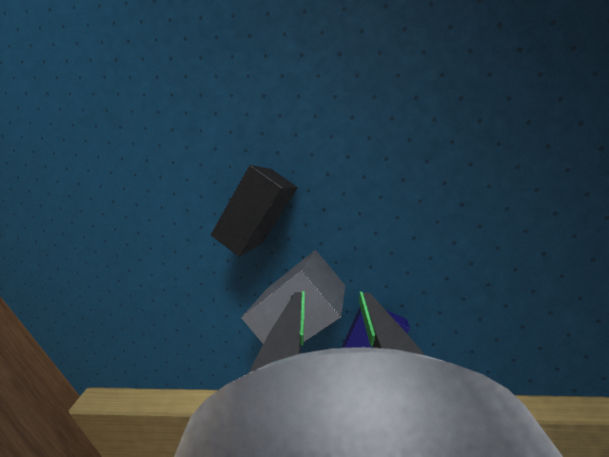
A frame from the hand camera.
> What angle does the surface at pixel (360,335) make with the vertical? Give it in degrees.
90
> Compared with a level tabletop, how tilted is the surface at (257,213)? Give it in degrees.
1
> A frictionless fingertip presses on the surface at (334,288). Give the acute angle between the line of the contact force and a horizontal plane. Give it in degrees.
0
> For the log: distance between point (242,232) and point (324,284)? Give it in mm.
95
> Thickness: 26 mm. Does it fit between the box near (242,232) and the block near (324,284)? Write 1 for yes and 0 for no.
1
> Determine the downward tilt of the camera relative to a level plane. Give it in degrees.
74
